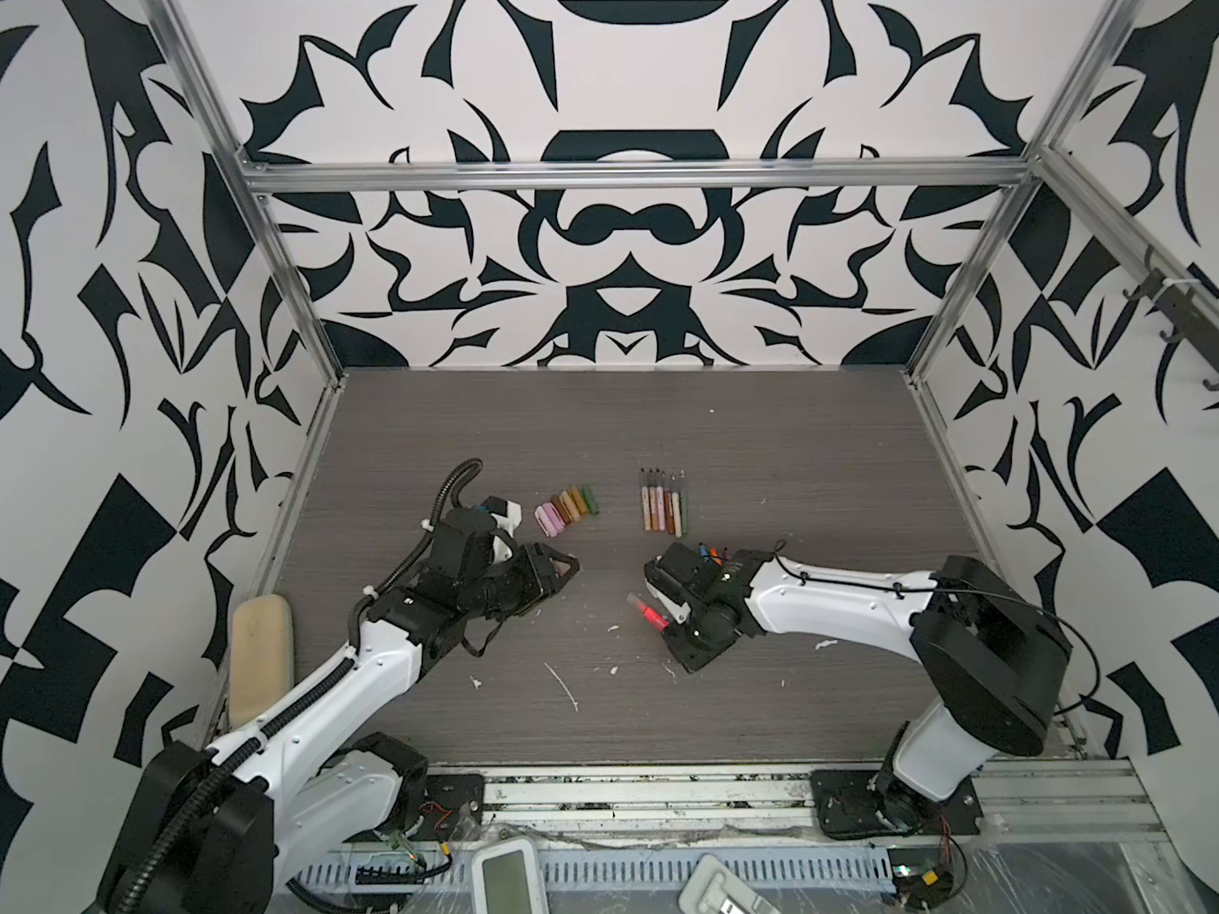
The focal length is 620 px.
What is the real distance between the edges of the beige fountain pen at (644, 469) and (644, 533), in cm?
11.7
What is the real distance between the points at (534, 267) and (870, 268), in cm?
60.0
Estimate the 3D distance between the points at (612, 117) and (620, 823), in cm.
94.3
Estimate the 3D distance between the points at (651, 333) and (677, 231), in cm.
22.6
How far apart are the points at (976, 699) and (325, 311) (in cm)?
114.3
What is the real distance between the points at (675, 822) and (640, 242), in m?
0.861
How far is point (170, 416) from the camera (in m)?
0.812
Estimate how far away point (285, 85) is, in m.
0.864
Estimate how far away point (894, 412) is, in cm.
119.6
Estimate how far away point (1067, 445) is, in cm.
88.3
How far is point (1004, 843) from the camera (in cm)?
72.7
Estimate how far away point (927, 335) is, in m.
1.203
